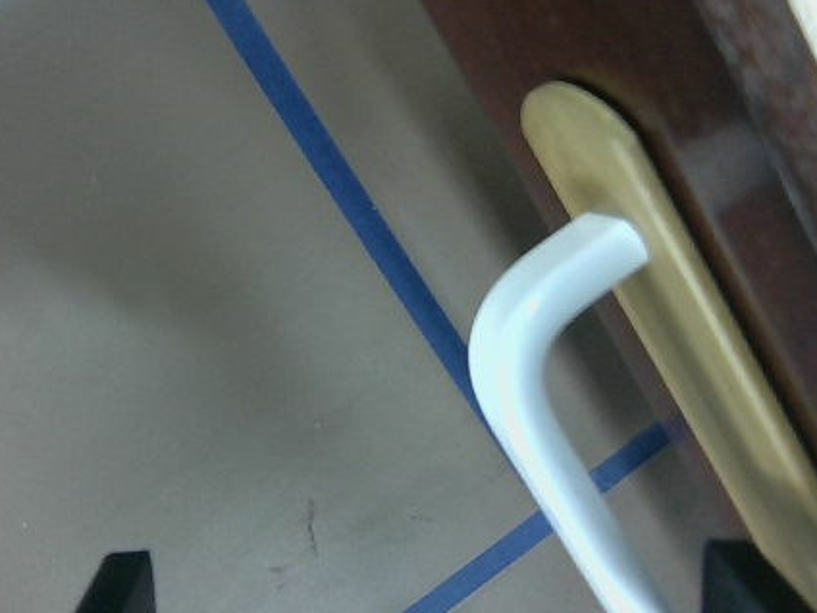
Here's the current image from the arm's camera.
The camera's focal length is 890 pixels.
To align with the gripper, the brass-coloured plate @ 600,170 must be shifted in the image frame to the left.
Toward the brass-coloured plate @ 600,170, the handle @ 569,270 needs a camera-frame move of 5 millimetres to the right, 17 millimetres up and 0 millimetres back.
